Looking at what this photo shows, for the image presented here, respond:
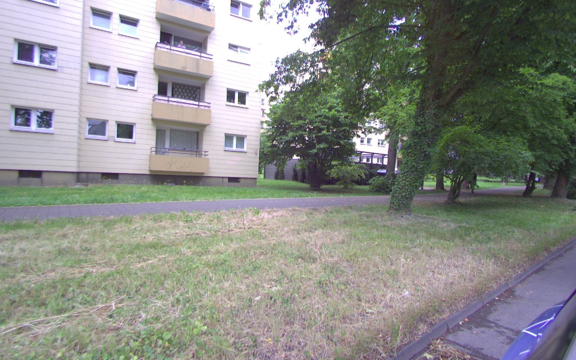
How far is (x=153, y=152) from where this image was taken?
16.8 meters

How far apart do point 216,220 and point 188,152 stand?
12.7 m

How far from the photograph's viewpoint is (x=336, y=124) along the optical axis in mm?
17611

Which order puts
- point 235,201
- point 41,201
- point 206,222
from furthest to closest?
point 235,201
point 41,201
point 206,222

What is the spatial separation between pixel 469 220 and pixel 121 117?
51.8 ft

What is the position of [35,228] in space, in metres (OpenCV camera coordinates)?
(-4.34, 0.81, 5.34)

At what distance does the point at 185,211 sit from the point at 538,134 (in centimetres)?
1346

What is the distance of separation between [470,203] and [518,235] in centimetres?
798

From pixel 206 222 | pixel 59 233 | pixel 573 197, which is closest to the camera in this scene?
pixel 59 233

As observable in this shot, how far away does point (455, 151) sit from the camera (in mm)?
10244

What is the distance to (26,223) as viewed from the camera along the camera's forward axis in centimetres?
555

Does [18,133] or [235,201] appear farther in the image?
[18,133]

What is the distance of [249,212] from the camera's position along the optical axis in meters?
8.16

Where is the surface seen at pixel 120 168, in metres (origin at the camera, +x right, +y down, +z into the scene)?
(-8.62, -0.55, 16.06)

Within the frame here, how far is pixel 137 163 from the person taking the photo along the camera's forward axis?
1645 centimetres

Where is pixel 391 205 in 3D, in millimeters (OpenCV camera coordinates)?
(2878, 681, 8963)

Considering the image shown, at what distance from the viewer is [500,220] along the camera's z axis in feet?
29.1

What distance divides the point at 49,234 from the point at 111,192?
7.82 metres

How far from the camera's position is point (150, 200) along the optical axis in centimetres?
1016

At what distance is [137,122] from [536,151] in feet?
57.6

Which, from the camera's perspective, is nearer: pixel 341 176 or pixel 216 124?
pixel 216 124

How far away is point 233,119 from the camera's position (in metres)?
19.1

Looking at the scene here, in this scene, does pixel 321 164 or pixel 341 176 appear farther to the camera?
pixel 341 176
